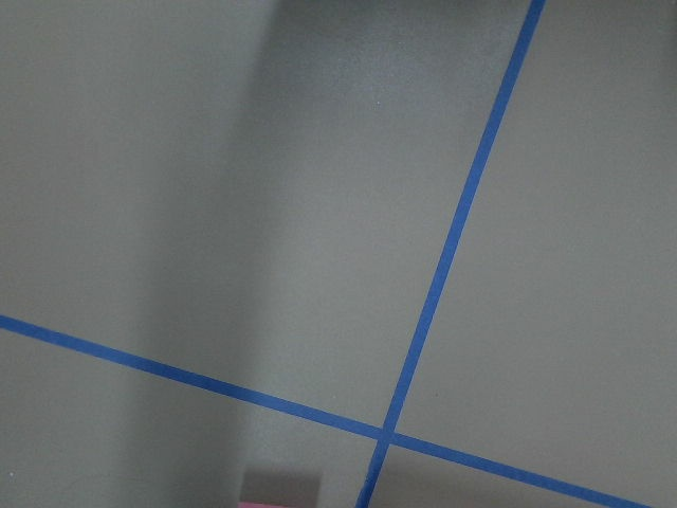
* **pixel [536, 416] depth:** 15.4 in
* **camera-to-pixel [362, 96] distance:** 14.6 in
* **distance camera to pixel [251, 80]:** 14.4 in
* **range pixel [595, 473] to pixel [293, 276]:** 11.5 in
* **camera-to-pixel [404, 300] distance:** 15.0 in
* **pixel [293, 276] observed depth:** 14.8 in
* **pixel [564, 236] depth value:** 15.0 in
